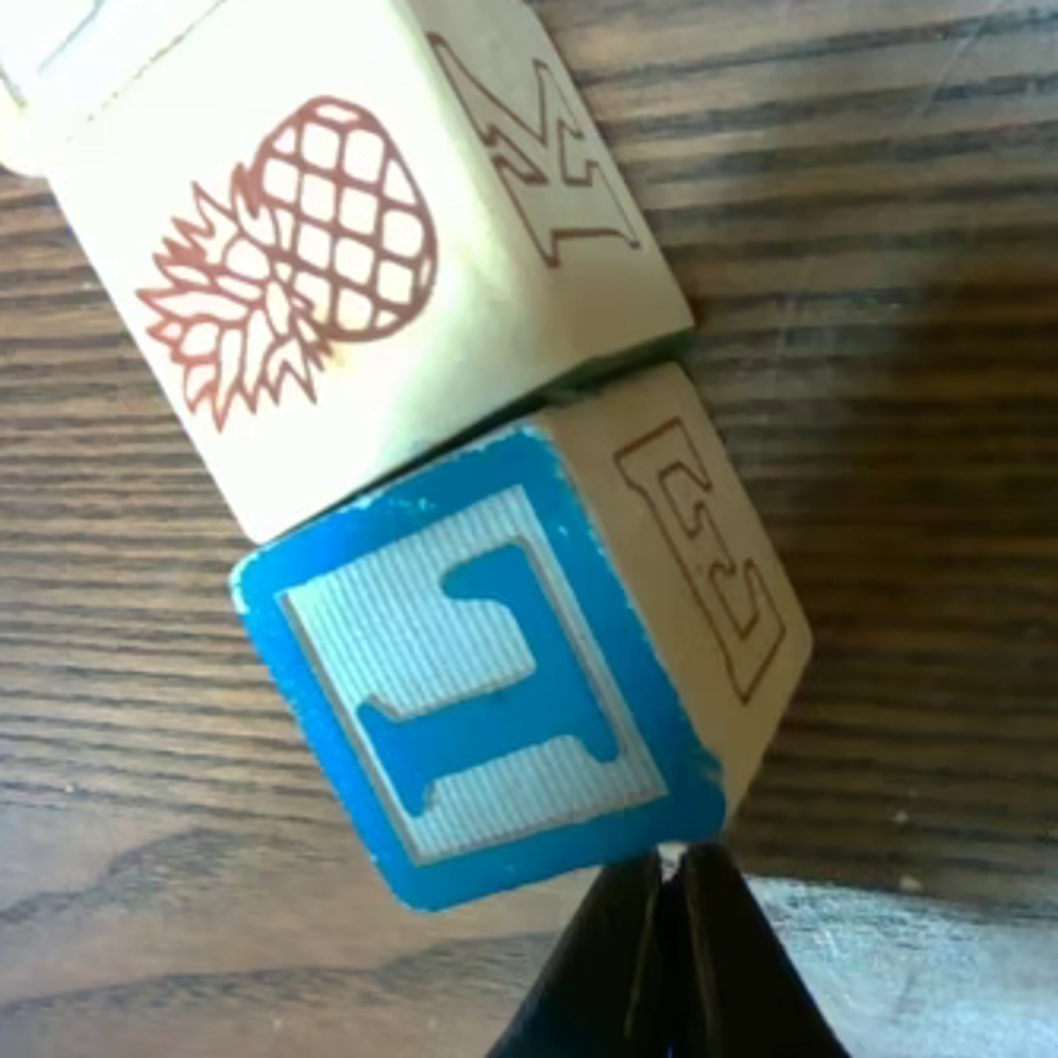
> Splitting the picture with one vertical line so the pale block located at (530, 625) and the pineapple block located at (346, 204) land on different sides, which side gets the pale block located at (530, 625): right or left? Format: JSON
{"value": "right"}
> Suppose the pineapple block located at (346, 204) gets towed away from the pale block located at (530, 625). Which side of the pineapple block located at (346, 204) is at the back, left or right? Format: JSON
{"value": "right"}
